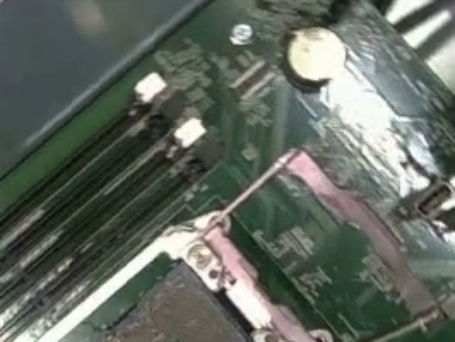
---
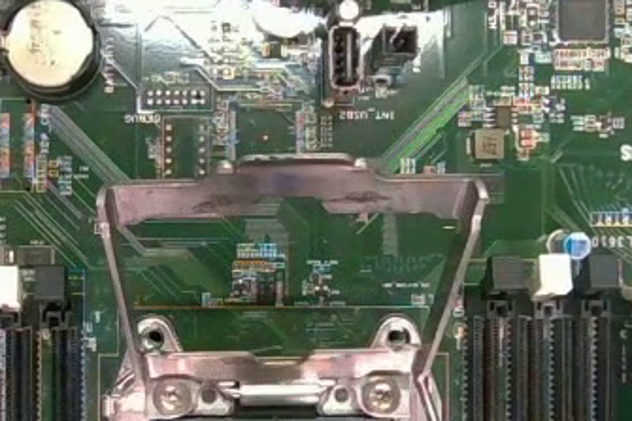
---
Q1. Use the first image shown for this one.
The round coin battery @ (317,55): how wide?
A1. about 0.9in

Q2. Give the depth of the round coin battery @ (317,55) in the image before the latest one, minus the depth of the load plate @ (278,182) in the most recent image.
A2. 2.7in

